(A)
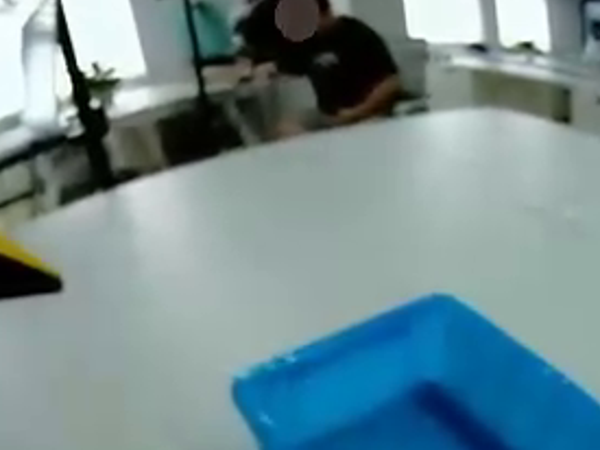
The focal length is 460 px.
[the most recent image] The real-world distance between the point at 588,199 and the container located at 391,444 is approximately 47 centimetres.
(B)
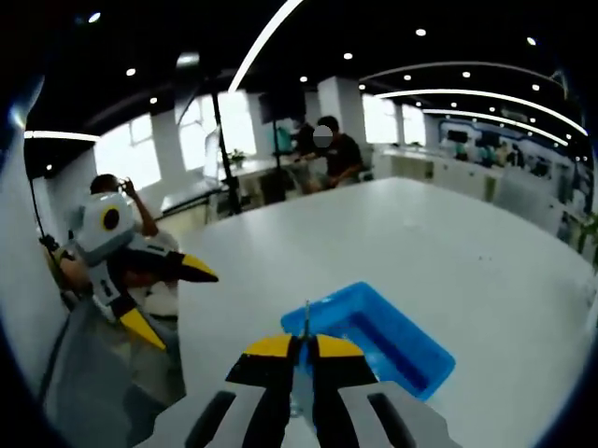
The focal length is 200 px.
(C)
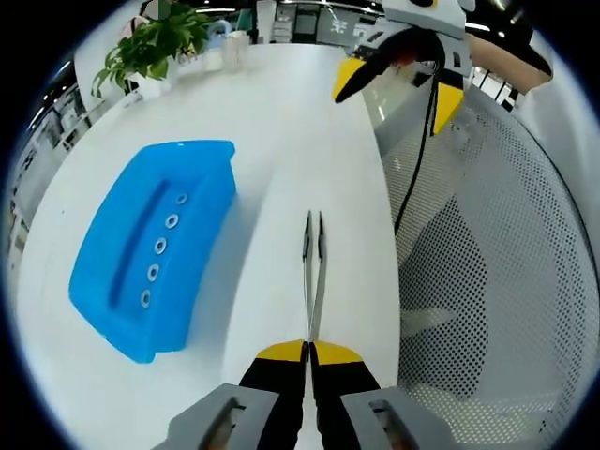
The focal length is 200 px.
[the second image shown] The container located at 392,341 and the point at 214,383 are 23 centimetres apart.
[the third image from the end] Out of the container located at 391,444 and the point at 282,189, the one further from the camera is the point at 282,189.
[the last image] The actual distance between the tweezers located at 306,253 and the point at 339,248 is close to 3 centimetres.
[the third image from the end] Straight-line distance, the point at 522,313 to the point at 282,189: 35 centimetres.
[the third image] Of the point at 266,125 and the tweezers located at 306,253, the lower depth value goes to the tweezers located at 306,253.
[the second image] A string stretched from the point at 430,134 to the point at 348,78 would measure 369 centimetres.
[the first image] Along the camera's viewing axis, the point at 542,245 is 40 centimetres out.
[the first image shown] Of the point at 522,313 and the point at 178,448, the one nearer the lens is the point at 178,448.
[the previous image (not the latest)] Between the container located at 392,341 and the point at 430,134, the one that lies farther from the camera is the point at 430,134.
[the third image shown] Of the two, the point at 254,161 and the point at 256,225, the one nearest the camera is the point at 256,225.
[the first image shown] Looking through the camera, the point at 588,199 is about 51 centimetres away.
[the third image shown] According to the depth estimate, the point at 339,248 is 16 centimetres from the camera.
